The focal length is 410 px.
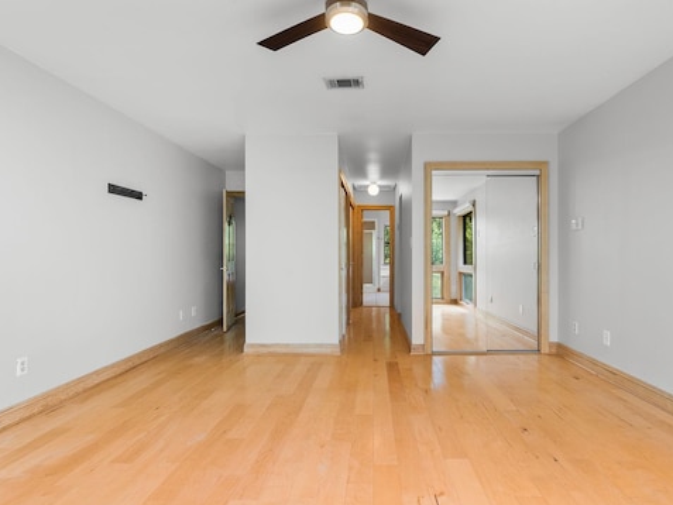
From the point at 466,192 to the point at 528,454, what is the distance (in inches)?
252

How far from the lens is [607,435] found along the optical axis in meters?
2.30

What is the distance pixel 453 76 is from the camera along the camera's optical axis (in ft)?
10.0

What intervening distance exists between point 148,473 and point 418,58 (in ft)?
9.47

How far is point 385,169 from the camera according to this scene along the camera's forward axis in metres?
6.48

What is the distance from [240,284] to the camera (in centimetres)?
732

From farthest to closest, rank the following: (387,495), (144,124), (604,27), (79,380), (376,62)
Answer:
(144,124) → (79,380) → (376,62) → (604,27) → (387,495)

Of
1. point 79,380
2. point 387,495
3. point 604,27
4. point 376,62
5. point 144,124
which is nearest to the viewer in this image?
point 387,495

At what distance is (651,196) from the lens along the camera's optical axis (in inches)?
113

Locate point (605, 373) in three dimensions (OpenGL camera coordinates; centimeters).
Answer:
(233, -104, -337)

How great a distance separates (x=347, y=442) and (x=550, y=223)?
3.35 m

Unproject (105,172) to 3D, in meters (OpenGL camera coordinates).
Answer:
(-2.02, 0.70, -3.87)

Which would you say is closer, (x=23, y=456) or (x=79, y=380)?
(x=23, y=456)

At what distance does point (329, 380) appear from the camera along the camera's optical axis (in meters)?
3.57

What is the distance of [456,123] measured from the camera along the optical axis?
411cm

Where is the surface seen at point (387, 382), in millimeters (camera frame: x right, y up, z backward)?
(437, -1093, -3434)

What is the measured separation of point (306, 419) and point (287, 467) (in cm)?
63

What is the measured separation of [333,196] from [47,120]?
98.3 inches

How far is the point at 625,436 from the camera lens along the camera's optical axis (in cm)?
227

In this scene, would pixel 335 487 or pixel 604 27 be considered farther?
pixel 604 27

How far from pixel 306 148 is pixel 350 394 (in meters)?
2.68

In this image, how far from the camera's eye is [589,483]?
1802 mm

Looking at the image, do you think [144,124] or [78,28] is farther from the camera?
[144,124]
